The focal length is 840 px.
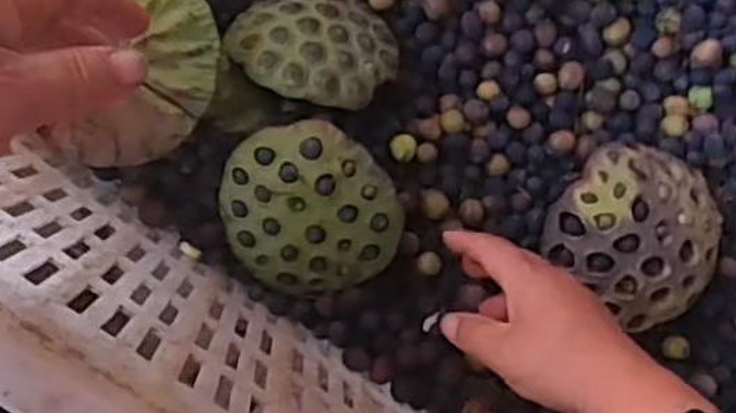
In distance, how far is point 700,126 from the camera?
608mm

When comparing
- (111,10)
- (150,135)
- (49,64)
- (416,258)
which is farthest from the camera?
(416,258)

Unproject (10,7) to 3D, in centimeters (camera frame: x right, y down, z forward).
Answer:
(-11.7, -6.5, 26.8)

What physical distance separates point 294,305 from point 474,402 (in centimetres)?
13.7

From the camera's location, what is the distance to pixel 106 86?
291 millimetres

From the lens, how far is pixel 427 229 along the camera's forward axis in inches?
23.14

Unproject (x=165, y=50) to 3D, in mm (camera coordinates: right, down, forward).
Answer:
(-131, -101, 534)

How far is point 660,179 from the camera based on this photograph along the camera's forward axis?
56.8 centimetres

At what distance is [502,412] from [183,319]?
23.8 cm

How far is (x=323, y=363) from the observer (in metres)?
0.549

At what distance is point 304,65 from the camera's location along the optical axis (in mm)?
565

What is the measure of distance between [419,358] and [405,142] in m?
0.149

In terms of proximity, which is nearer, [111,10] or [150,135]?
[111,10]

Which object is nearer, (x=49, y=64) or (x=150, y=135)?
(x=49, y=64)

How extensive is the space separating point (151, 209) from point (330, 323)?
0.468 feet

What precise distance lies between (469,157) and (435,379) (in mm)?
156

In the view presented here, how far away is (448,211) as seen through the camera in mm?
589

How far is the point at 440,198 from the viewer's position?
587 millimetres

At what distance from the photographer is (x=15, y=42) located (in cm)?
27.2

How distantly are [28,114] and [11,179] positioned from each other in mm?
219

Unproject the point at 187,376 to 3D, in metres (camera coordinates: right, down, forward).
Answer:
(-0.083, 0.077, 0.385)

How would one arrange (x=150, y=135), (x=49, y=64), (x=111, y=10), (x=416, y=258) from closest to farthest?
(x=49, y=64) < (x=111, y=10) < (x=150, y=135) < (x=416, y=258)

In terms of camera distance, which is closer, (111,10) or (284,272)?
(111,10)
